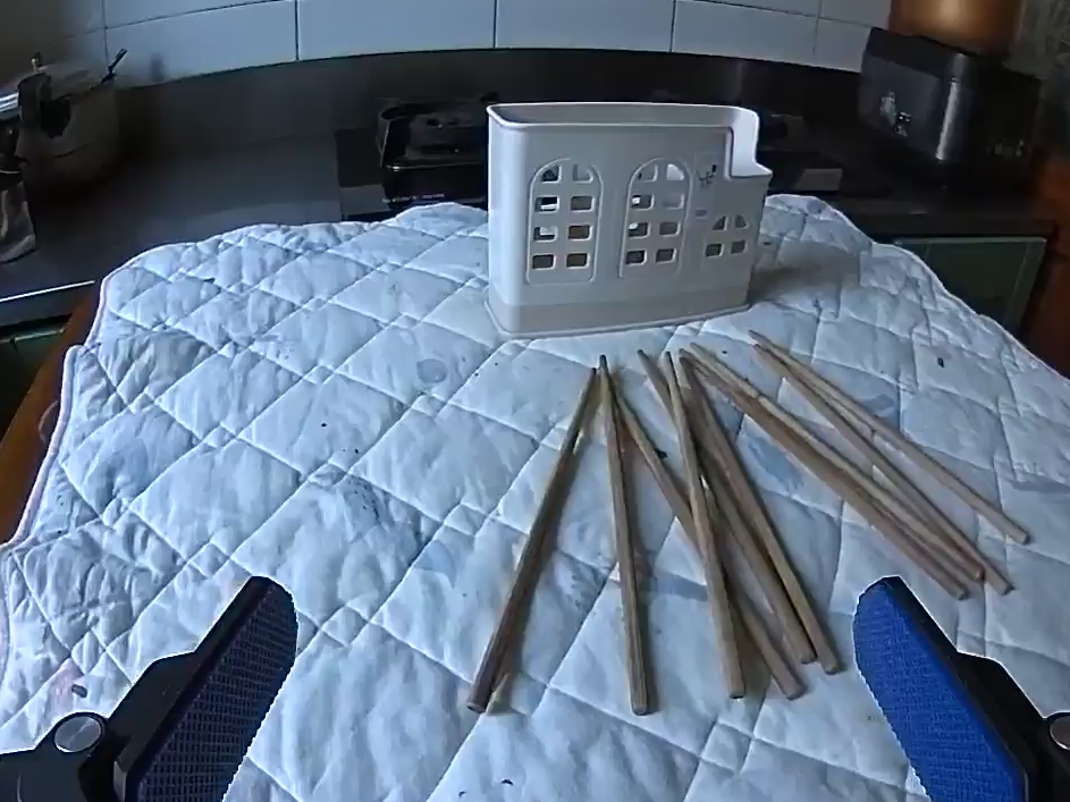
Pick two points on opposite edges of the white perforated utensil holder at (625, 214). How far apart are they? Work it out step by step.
Real span ≈ 15.6 cm
Edges: (629, 103), (629, 327)
Span in pixels = 327 - 103 = 224 px
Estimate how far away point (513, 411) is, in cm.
39.1
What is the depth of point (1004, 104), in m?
0.888
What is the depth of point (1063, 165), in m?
0.958
